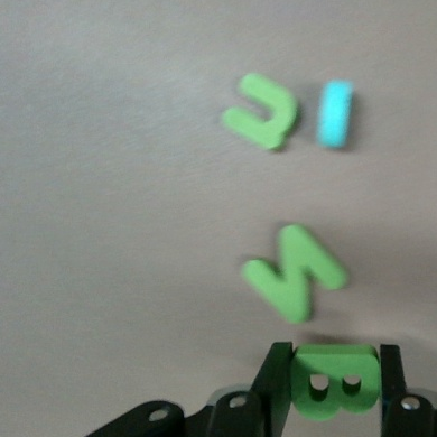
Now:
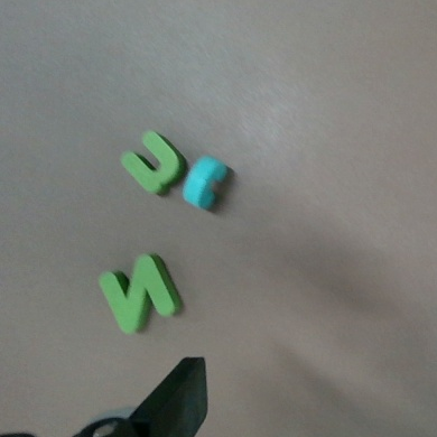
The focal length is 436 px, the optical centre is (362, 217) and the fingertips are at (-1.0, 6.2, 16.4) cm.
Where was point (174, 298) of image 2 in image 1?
[340, 267]
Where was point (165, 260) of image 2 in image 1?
[312, 227]
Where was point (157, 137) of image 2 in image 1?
[258, 78]
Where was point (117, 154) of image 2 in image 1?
[217, 115]
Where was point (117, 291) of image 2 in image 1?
[269, 280]
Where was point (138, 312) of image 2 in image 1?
[302, 295]
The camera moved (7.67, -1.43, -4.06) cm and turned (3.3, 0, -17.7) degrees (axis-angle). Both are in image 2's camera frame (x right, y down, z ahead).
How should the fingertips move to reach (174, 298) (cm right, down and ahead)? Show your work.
Same point in image 1: (340, 267)
Lens distortion: small
Without the rotation = (340, 267) rotated by (-3.3, 0, 17.7) degrees = (322, 283)
Parallax in x = 322 - 174 = 148 px
Pixels from centre = 322 - 362 = -40 px
Depth = (focal length × move right - pixels from centre × move ahead) / parallax = (436 × 7.67 - (-40) × (-4.06)) / 148 = (3344.12 - 162.4) / 148 = 3181.72 / 148 = 21.5 cm
Right of the camera = (x - centre x) × depth / focal length = (174 - 362) × 21.5 / 436 = -9.3 cm
Down from the camera = (y - centre y) × depth / focal length = (298 - 217) × 21.5 / 436 = 4.0 cm
From the fingertips = (right, down, depth) - fingertips = (-9.3, 4.0, 21.5) - (-1.0, 6.2, 16.4) = (-8.3, -2.2, 5.1) cm
Between the fingers? no
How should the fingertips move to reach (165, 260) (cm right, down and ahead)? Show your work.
Same point in image 1: (312, 227)
Lens distortion: small
Without the rotation = (312, 227) rotated by (-3.3, 0, 17.7) degrees = (307, 236)
Parallax in x = 307 - 165 = 142 px
Pixels from centre = 307 - 362 = -55 px
Depth = (focal length × move right - pixels from centre × move ahead) / parallax = (436 × 7.67 - (-55) × (-4.06)) / 142 = (3344.12 - 223.3) / 142 = 3120.82 / 142 = 22.0 cm
Right of the camera = (x - centre x) × depth / focal length = (165 - 362) × 22.0 / 436 = -9.9 cm
Down from the camera = (y - centre y) × depth / focal length = (260 - 217) × 22.0 / 436 = 2.2 cm
From the fingertips = (right, down, depth) - fingertips = (-9.9, 2.2, 22.0) - (-1.0, 6.2, 16.4) = (-8.9, -4.0, 5.6) cm
Between the fingers? no
